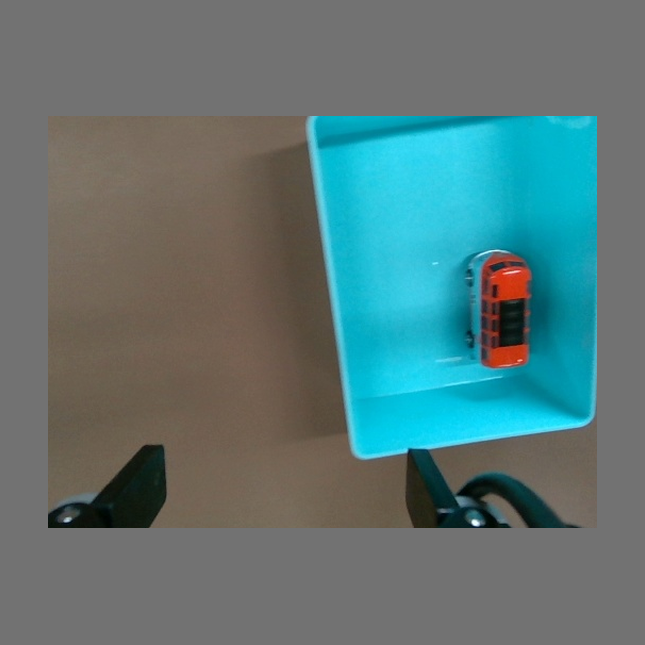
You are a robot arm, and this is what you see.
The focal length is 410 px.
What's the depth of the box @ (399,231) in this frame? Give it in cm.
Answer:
44 cm
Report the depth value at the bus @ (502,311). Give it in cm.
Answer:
42 cm
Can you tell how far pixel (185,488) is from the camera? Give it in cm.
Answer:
52 cm
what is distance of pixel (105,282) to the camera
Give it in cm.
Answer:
44 cm
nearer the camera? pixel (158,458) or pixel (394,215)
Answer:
pixel (158,458)
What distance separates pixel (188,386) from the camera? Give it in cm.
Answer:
48 cm
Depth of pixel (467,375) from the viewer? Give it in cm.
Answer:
49 cm
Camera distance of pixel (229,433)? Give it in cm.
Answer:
50 cm
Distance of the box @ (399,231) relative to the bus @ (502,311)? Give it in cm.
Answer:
13 cm
